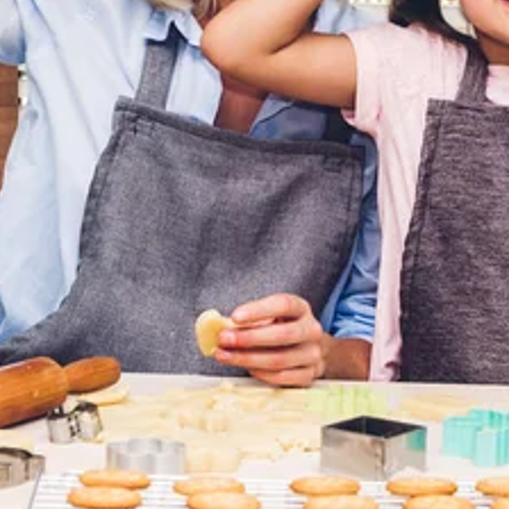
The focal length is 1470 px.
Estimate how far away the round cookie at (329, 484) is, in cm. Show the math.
Opposite edges: (289, 485), (360, 486)
True size ~ 6.0 cm
Size in the image = sqrt((360 - 289)**2 + (486 - 485)**2) = 71 px
Depth = focal length * true size / size in the image = 1470 * 6.0 / 71 = 124.2 cm
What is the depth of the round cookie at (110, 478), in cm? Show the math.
Opposite edges: (78, 476), (151, 481)
True size ~ 6.0 cm
Size in the image = sqrt((151 - 78)**2 + (481 - 476)**2) = 73 px
Depth = focal length * true size / size in the image = 1470 * 6.0 / 73 = 120.8 cm
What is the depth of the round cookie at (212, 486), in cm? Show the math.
Opposite edges: (173, 487), (243, 483)
True size ~ 5.8 cm
Size in the image = sqrt((243 - 173)**2 + (487 - 483)**2) = 70 px
Depth = focal length * true size / size in the image = 1470 * 5.8 / 70 = 121.8 cm
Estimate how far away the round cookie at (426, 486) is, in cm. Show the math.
Opposite edges: (386, 486), (457, 484)
True size ~ 5.9 cm
Size in the image = sqrt((457 - 386)**2 + (486 - 484)**2) = 71 px
Depth = focal length * true size / size in the image = 1470 * 5.9 / 71 = 122.2 cm
